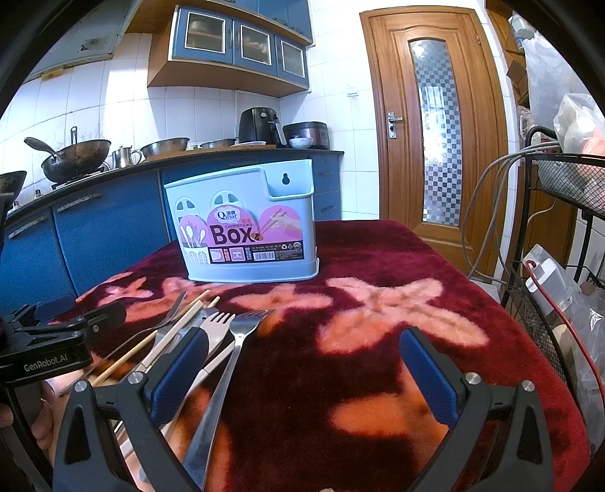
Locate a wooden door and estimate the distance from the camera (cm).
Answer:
[434, 124], 107.8 cm

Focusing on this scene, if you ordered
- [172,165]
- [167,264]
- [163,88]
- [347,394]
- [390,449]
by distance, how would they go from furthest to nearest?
[163,88] → [172,165] → [167,264] → [347,394] → [390,449]

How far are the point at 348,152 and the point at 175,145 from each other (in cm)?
116.5

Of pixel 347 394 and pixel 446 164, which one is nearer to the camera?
pixel 347 394

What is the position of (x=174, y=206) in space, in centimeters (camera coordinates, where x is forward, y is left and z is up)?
(26.8, 17.1, 7.4)

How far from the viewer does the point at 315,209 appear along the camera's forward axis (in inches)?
55.32

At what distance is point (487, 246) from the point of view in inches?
44.70

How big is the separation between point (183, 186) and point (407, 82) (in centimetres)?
154.4

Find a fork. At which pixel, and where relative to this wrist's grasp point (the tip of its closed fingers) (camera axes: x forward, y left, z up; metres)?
(242,328), offset (0.040, 0.048, -0.014)

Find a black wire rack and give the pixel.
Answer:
[572,183]

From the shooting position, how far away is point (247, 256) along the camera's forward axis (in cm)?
28.1

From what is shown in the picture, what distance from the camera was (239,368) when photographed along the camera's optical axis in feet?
0.483

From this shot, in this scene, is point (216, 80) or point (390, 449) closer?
point (390, 449)

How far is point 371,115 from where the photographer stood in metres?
1.279

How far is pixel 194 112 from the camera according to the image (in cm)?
106.4

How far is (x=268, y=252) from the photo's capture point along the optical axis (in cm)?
27.8

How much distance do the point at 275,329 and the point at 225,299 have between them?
0.271ft

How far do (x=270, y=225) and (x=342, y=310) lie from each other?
12.7 centimetres

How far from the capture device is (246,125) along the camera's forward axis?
3.795 feet

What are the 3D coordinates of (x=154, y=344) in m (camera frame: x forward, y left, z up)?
(0.165, 0.132, -0.072)
